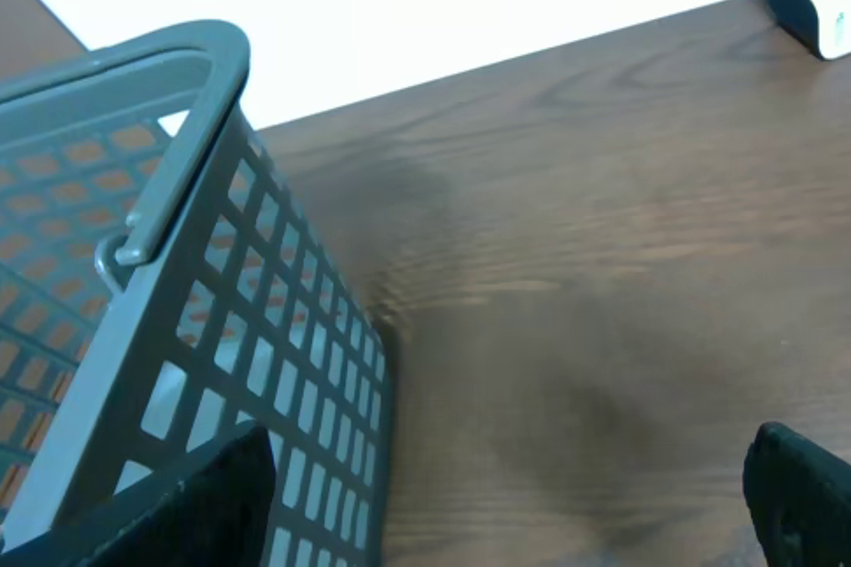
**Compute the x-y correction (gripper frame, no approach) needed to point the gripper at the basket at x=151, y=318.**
11 cm to the left, 3 cm down

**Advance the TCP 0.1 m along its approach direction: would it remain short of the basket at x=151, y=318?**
nope

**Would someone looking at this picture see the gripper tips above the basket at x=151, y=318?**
nope

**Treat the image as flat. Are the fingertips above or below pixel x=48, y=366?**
below

